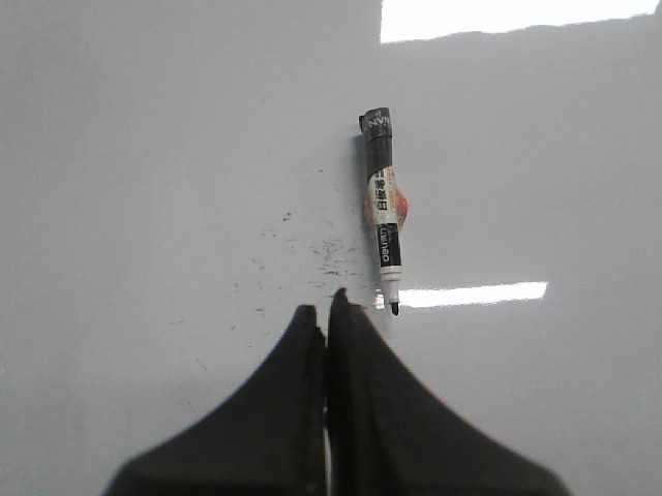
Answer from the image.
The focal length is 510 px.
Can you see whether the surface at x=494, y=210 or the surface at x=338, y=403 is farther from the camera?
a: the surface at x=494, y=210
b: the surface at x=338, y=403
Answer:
a
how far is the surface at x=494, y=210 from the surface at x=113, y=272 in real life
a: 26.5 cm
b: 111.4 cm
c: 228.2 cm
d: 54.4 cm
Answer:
a
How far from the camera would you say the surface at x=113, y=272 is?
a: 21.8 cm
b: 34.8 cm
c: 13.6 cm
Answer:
b
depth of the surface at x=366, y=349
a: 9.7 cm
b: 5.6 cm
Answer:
a
